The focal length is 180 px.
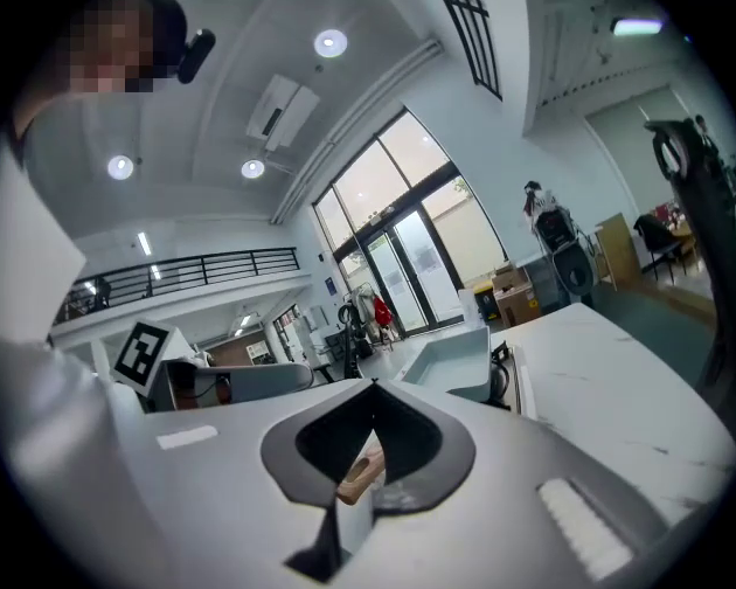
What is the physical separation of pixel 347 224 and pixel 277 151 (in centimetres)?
254.8

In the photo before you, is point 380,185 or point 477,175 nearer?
point 477,175

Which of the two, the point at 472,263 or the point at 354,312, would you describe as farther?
the point at 354,312

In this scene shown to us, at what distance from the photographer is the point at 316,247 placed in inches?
170.10

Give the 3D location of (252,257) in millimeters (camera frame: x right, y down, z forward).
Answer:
(-2890, -914, 3933)

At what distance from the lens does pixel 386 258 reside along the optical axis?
139.59 inches

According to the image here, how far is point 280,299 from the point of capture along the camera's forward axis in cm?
509.3

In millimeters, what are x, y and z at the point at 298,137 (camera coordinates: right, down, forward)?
(-1645, -3660, 3133)

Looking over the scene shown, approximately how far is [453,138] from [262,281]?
15.698ft

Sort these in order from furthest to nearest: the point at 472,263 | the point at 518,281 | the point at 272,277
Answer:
the point at 272,277 → the point at 472,263 → the point at 518,281

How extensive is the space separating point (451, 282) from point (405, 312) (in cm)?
111.4

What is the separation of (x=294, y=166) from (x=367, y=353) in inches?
190.96

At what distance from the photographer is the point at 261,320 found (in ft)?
18.56

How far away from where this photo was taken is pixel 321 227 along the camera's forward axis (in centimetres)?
439.8

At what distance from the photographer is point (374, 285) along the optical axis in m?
3.86

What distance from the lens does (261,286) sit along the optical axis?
12.712ft

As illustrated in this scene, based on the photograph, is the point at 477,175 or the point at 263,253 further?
the point at 263,253

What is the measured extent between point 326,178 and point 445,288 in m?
3.70

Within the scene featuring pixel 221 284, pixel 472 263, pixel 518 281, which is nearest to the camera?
pixel 518 281

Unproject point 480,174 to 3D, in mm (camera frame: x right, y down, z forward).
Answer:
(1666, -1777, 2030)

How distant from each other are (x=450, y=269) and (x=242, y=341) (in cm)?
673.4

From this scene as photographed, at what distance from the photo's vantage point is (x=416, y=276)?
3226 mm

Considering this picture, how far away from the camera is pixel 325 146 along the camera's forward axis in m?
2.99
